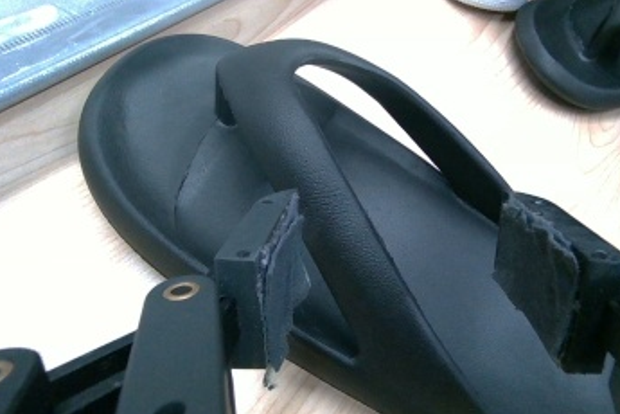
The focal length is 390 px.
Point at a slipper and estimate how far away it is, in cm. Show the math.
Location: (209, 132)
Opposite edges: (290, 354), (446, 121)
Span in pixels = sqrt((446 - 290)**2 + (354 - 121)**2) = 280 px
True span ~ 11.5 cm
Distance from the camera = focal length * true span / span in pixels = 390 * 11.5 / 280 = 16.0 cm
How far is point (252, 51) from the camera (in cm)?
15.5
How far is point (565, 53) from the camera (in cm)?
27.6
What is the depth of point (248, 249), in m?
0.073
